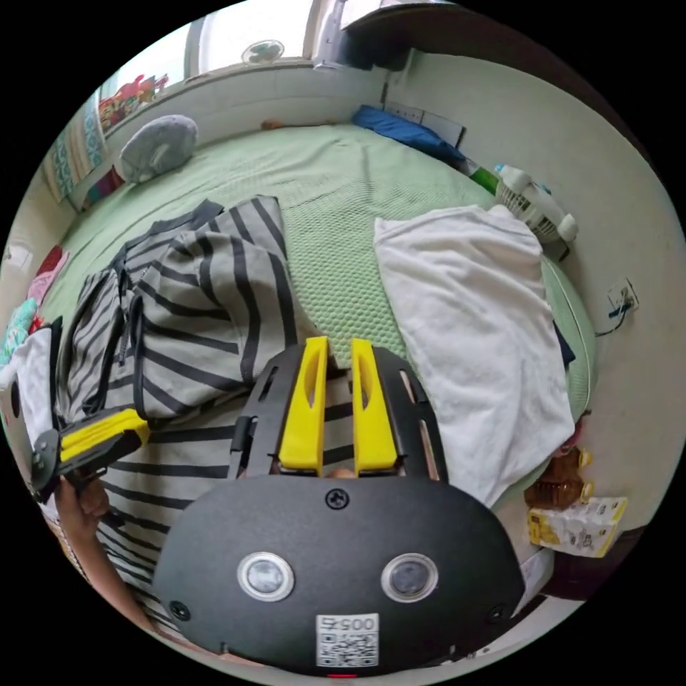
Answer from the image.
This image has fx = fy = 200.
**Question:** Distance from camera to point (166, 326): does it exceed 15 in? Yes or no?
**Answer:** No.

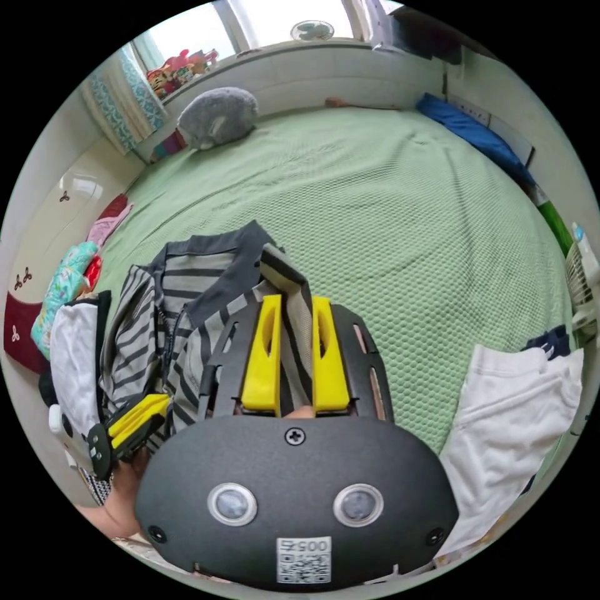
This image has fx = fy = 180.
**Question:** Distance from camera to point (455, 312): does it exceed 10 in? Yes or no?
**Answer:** No.

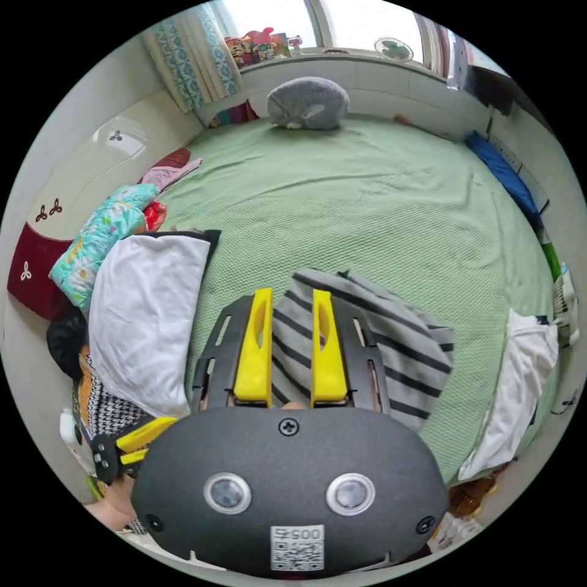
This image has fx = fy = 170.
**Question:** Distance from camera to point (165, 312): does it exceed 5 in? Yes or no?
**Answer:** Yes.

